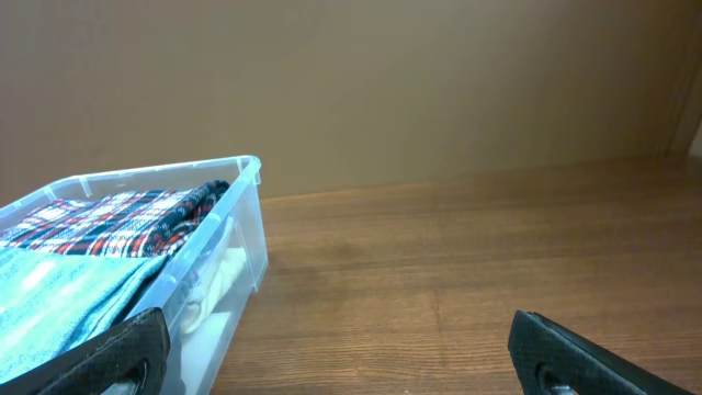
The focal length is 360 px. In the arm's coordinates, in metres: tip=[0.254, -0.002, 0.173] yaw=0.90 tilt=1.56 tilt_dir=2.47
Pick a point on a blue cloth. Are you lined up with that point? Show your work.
Blue cloth: pixel (67, 292)
Going straight down, the gripper lands: below the picture
Gap right in the picture ≈ -0.190 m
Gap up in the picture ≈ 0.108 m
Picture right, in the arm's axes = (cos(yaw), sin(yaw)) = (cos(0.90), sin(0.90)) = (0.622, 0.783)
Picture up, in the arm's axes = (-sin(yaw), cos(yaw)) = (-0.783, 0.622)
Move = gap right * picture right + gap up * picture up = -0.190 * (0.622, 0.783) + 0.108 * (-0.783, 0.622) = (-0.203, -0.082) m
Goal = tip + move = (0.254, -0.002) + (-0.203, -0.082) = (0.051, -0.084) m
Distance to move = sqrt((-0.203)^2 + (-0.082)^2) = 0.219 m
Lined up (within 0.02 m)? 0.219 >= 0.02, so no
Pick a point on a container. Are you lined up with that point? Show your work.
Container: pixel (227, 240)
Going straight down, the gripper lands: below the picture
Gap right in the picture ≈ -0.123 m
Gap up in the picture ≈ 0.205 m
Picture right, in the arm's axes = (cos(yaw), sin(yaw)) = (cos(0.90), sin(0.90)) = (0.622, 0.783)
Picture up, in the arm's axes = (-sin(yaw), cos(yaw)) = (-0.783, 0.622)
Move = gap right * picture right + gap up * picture up = -0.123 * (0.622, 0.783) + 0.205 * (-0.783, 0.622) = (-0.237, 0.031) m
Goal = tip + move = (0.254, -0.002) + (-0.237, 0.031) = (0.017, 0.029) m
Distance to move = sqrt((-0.237)^2 + 0.031^2) = 0.239 m
Lined up (within 0.02 m)? 0.239 >= 0.02, so no
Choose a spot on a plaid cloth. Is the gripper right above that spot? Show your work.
Plaid cloth: pixel (137, 224)
Going straight down, the gripper lands: below the picture
Gap right in the picture ≈ -0.200 m
Gap up in the picture ≈ 0.205 m
Picture right, in the arm's axes = (cos(yaw), sin(yaw)) = (cos(0.90), sin(0.90)) = (0.622, 0.783)
Picture up, in the arm's axes = (-sin(yaw), cos(yaw)) = (-0.783, 0.622)
Move = gap right * picture right + gap up * picture up = -0.200 * (0.622, 0.783) + 0.205 * (-0.783, 0.622) = (-0.285, -0.029) m
Goal = tip + move = (0.254, -0.002) + (-0.285, -0.029) = (-0.031, -0.031) m
Distance to move = sqrt((-0.285)^2 + (-0.029)^2) = 0.286 m
Lined up (within 0.02 m)? 0.286 >= 0.02, so no
